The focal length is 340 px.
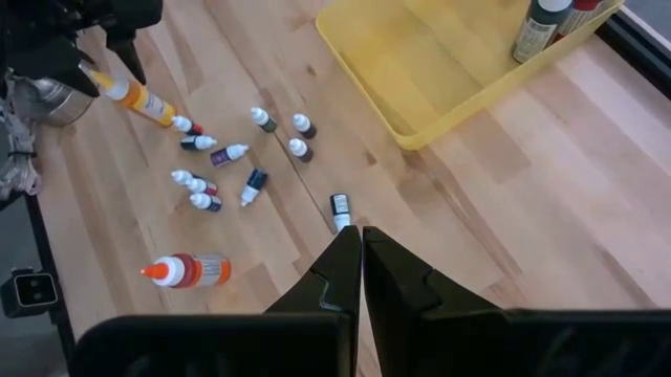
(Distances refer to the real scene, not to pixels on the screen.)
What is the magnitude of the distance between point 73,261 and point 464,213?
51.5cm

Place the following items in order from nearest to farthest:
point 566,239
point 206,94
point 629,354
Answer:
point 629,354, point 566,239, point 206,94

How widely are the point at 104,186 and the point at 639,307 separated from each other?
63.8 centimetres

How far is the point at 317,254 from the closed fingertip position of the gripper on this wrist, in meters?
0.285

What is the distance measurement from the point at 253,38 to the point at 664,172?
496 millimetres

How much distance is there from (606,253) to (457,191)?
146 mm

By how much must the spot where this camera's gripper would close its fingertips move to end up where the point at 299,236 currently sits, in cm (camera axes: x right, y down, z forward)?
(-4.9, 3.9, 28.8)

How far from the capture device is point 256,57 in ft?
1.545

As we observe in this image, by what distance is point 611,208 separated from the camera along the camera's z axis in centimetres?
32.6

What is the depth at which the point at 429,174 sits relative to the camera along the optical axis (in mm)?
376

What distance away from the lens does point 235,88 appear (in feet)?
1.533

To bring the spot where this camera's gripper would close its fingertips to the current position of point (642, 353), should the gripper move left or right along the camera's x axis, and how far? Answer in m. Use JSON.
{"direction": "right", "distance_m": 0.023}

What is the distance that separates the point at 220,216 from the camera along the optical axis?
1.404ft

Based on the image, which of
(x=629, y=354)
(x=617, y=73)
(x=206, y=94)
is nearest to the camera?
(x=629, y=354)

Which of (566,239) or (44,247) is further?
(44,247)

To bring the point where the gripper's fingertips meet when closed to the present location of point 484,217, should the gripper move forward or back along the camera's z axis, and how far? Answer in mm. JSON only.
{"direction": "forward", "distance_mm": 243}

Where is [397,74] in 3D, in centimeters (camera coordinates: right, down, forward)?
(7.9, -13.6, 41.2)

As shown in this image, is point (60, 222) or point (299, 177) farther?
point (60, 222)

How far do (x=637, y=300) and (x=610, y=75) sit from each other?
224 mm

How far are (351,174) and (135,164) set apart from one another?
12.28 inches

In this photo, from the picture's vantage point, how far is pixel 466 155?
37.1 centimetres

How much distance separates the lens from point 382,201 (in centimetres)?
38.2

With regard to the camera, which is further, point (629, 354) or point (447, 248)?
point (447, 248)

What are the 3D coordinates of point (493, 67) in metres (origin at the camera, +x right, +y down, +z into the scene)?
(0.182, -0.136, 0.385)

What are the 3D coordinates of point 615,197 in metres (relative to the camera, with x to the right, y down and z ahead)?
(0.275, 0.010, 0.328)

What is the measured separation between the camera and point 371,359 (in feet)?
1.142

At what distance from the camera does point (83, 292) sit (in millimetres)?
452
